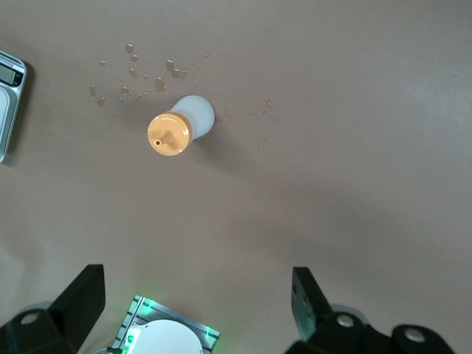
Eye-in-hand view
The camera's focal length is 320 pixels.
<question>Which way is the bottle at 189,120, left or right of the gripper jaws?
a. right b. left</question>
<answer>b</answer>
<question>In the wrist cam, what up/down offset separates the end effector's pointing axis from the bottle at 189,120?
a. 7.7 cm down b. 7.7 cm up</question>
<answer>b</answer>
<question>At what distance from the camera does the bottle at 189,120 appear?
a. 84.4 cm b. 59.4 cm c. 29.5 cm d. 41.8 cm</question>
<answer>d</answer>
